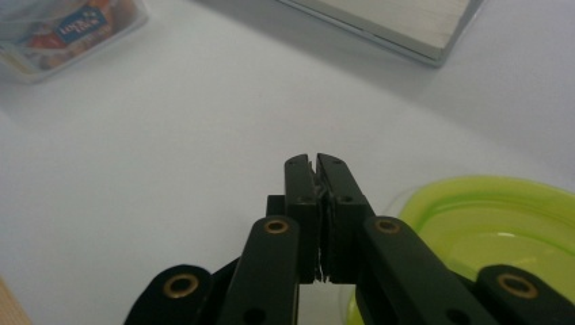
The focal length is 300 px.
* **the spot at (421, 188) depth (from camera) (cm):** 16.4
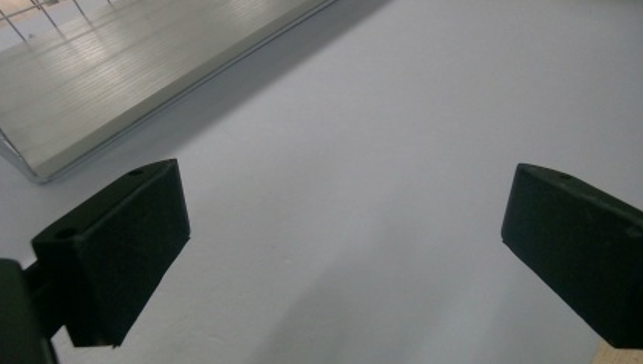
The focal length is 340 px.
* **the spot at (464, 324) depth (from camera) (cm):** 14.3
